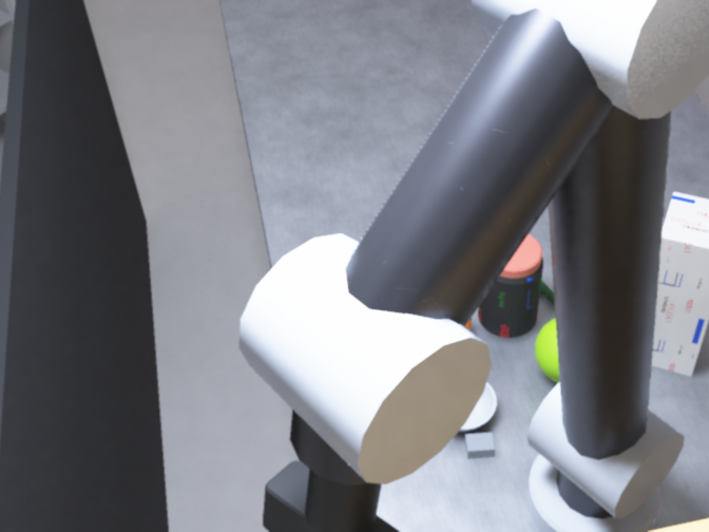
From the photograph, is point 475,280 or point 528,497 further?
point 528,497

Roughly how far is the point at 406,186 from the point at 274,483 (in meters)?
0.256

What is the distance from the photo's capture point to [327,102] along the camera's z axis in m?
1.573

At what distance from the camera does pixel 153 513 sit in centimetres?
175.9

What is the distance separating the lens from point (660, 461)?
936 mm

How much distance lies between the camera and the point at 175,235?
2.495 meters

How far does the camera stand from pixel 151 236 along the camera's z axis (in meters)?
2.498

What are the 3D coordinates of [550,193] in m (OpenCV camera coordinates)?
(0.108, -0.040, 0.545)

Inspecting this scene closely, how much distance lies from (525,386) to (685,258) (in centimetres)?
24.4

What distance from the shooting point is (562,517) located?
3.297 ft

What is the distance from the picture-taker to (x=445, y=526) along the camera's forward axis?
3.426 feet

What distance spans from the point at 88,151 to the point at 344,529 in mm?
1266

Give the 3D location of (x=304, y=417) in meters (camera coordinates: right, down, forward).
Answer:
(-0.029, 0.087, 0.570)

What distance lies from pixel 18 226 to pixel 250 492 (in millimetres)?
988

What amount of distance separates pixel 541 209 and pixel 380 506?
596 millimetres

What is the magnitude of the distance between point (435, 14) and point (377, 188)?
1.534 ft

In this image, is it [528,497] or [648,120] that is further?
[528,497]

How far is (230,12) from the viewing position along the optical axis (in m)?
1.778

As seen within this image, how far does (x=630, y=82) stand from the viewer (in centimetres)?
50.0

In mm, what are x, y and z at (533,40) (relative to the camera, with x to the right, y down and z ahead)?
(94, -118, 519)
